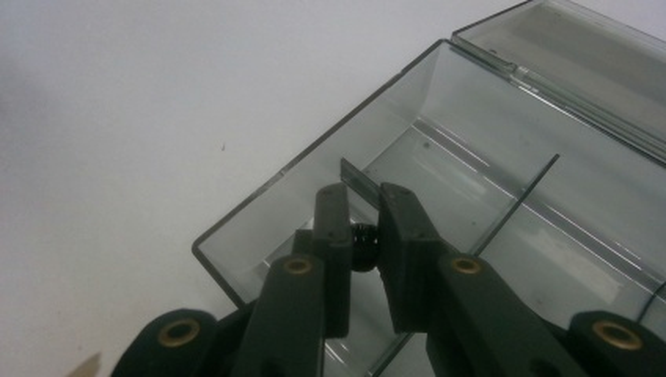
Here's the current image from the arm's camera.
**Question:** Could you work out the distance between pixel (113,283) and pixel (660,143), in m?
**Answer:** 0.210

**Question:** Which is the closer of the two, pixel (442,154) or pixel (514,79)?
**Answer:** pixel (514,79)

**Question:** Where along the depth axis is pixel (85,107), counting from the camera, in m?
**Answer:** 0.188

